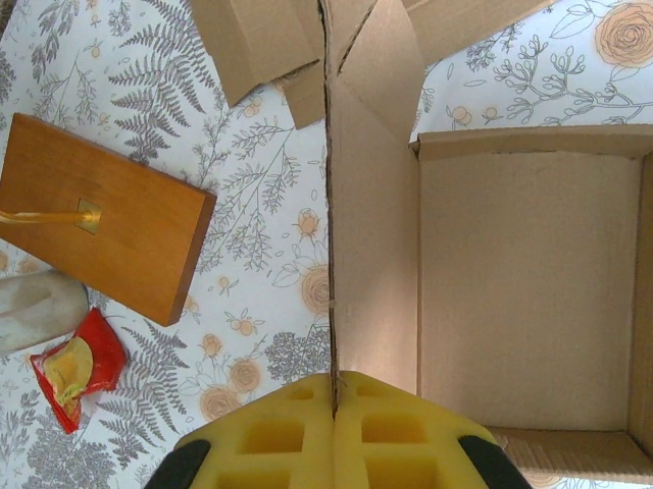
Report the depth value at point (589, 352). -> 0.258 meters.
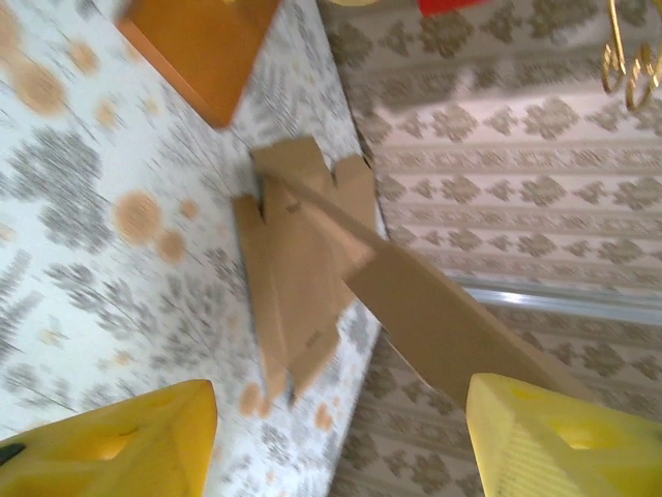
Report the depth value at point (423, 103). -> 0.616 meters.
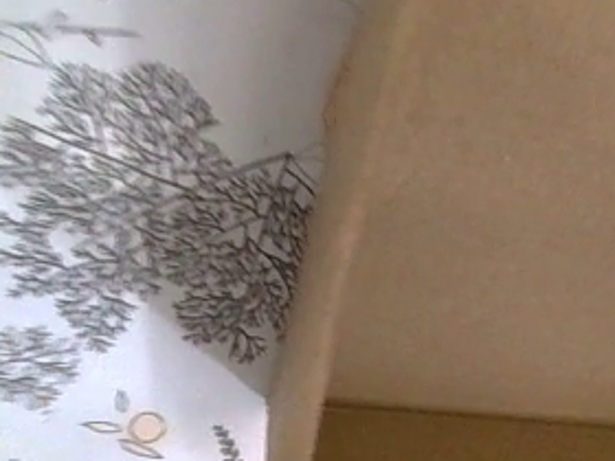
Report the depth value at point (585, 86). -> 0.174 meters.
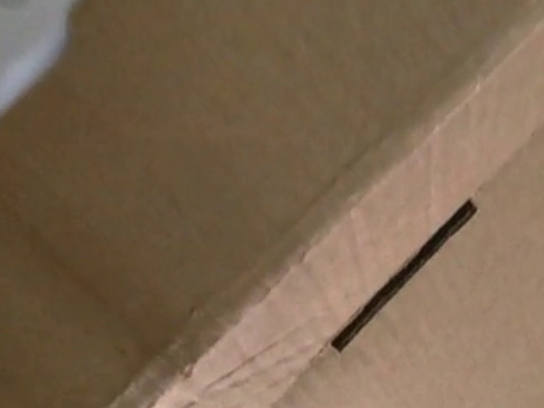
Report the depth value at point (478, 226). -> 0.144 meters.
